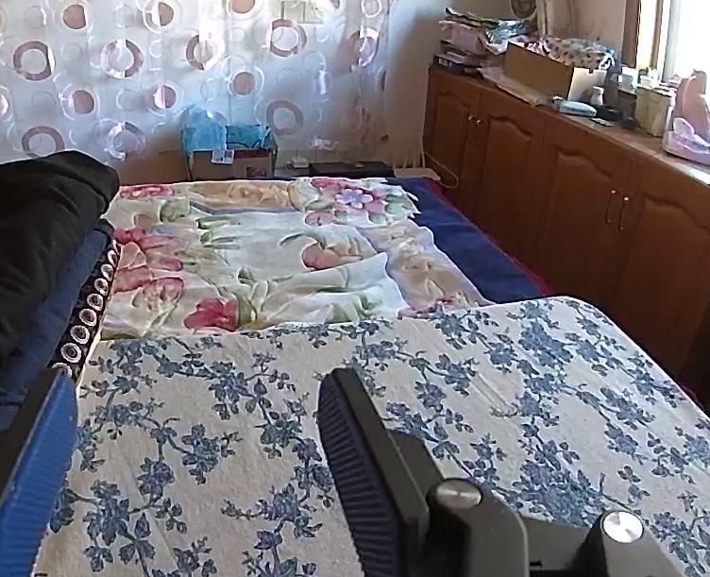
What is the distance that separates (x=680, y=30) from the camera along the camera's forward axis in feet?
5.471

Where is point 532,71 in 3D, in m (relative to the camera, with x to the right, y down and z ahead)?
(0.640, -0.708, 1.830)

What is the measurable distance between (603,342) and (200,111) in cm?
179.9

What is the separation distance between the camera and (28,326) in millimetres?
302

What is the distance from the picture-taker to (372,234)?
1338 mm

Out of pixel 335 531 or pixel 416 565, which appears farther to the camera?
pixel 335 531

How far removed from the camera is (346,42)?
2066mm

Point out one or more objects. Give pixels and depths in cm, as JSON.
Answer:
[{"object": "floral quilt", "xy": [281, 249], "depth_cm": 123.5}]

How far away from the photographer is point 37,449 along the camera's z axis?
0.268ft

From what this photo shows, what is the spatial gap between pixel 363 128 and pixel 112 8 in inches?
42.28

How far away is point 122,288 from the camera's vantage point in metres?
1.012

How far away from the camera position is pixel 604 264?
161.4cm

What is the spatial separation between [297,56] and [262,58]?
5.40 inches

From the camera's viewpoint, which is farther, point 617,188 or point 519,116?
point 519,116

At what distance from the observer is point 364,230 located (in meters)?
1.345

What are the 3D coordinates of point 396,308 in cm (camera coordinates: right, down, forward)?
(7.7, 3.7, 107.6)

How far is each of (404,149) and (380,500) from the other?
2.419m

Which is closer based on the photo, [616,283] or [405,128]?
[616,283]
